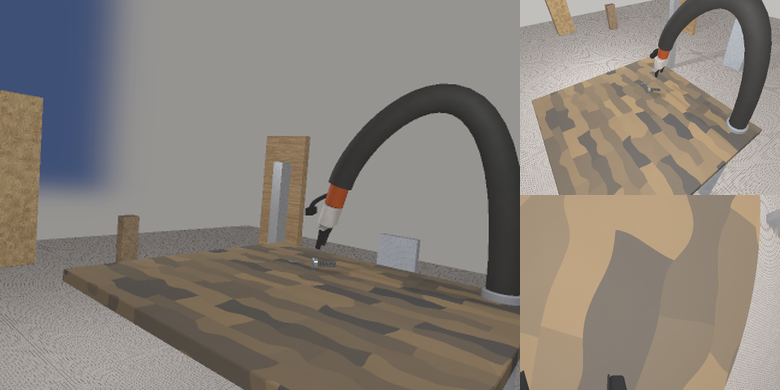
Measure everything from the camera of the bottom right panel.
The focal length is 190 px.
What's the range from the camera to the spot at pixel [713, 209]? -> 16.2 cm.
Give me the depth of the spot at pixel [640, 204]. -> 14.3 cm.
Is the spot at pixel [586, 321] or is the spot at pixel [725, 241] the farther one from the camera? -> The spot at pixel [725, 241].
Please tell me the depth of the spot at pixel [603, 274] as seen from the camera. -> 13.3 cm.
